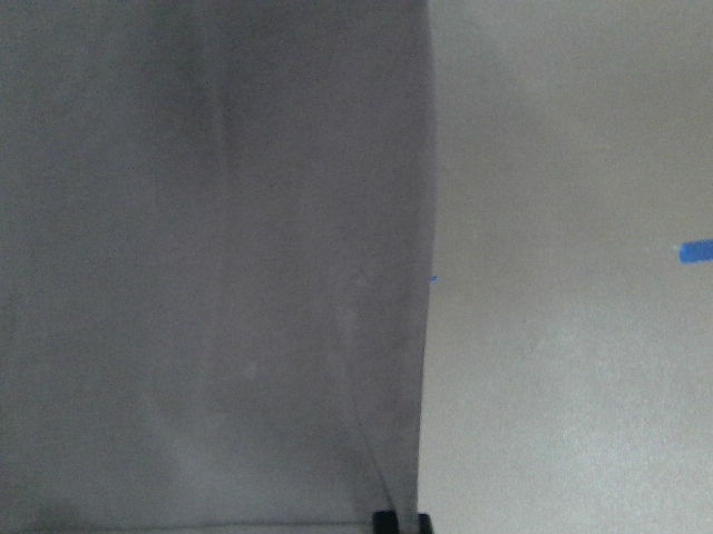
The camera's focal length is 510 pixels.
Question: Using depth, how far is the point at (682, 225) from the point at (37, 20) (mm)?
Answer: 359 millimetres

Question: What's the camera's distance to the point at (352, 199) (mm)?
Answer: 263 millimetres

Question: Which is farther from the spot the photo was taken from, the point at (682, 225) or the point at (117, 198)?
Answer: the point at (117, 198)

Question: How far away from the viewer does the point at (37, 20) sit (mm)?
Answer: 287 millimetres

Question: Could you estimate how far the point at (164, 255) is from the camera (mm)?
Answer: 287 millimetres

Question: Work out how far the point at (352, 199) is from the point at (150, 52). I need it in mm.
Answer: 139 millimetres

Question: Kindly provide the distance between the point at (164, 255) and the point at (117, 198). I need it in mm.
Answer: 43 millimetres

Question: Tell me how far into the scene the point at (150, 52) sits, measured from the camera. I need it in mm.
Answer: 280 millimetres

